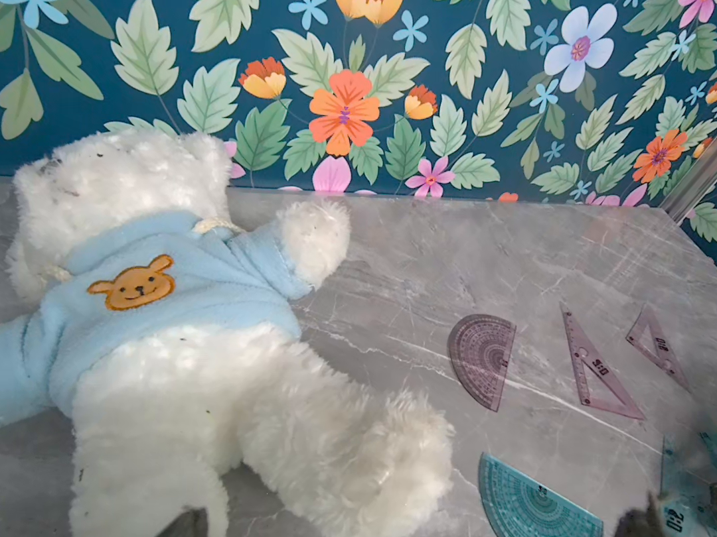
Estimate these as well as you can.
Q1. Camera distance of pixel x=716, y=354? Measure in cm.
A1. around 46.4 centimeters

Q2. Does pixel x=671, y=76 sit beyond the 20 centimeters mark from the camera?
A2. yes

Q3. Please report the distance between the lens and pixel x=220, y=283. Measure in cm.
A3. around 25.5 centimeters

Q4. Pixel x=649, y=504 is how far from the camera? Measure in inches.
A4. around 12.6 inches

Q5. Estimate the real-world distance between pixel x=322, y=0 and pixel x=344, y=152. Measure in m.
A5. around 0.138 meters

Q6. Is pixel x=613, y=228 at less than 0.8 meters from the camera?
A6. yes

